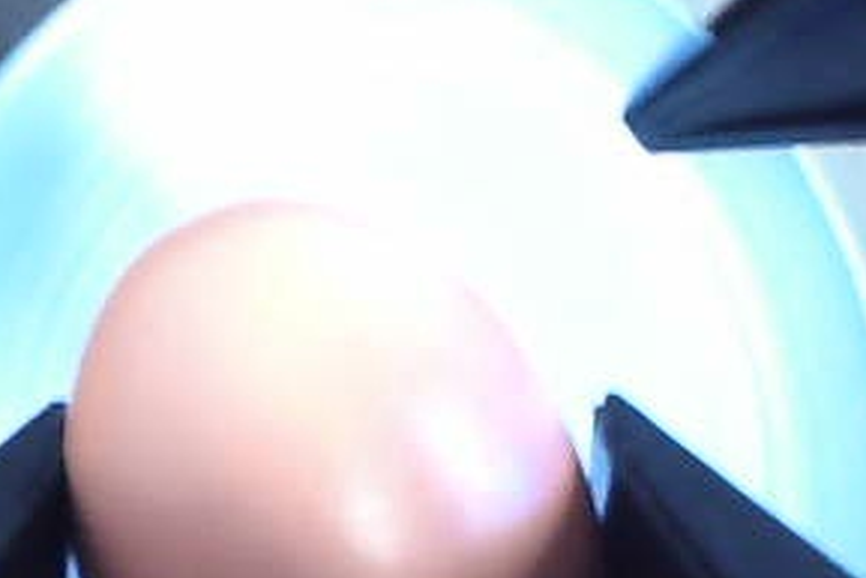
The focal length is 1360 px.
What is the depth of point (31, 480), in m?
0.108
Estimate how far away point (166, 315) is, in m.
0.113
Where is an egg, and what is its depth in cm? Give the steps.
Location: (337, 528)
Opposite edges: (76, 515), (591, 515)
Size in pixels = 591 - 76 = 515 px
Real size ≈ 4.2 cm
Depth = focal length * real size / size in pixels = 1360 * 4.2 / 515 = 11.1 cm
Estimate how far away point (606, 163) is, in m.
0.270
